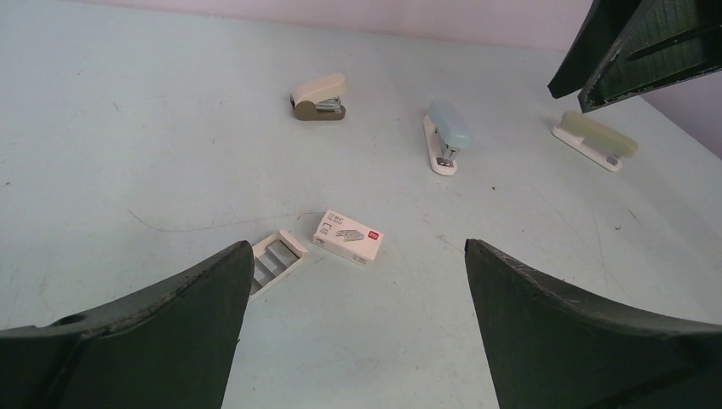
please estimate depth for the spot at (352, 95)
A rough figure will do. 49 cm.
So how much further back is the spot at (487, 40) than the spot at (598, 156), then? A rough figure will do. 20 cm.
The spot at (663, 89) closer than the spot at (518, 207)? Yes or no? No.
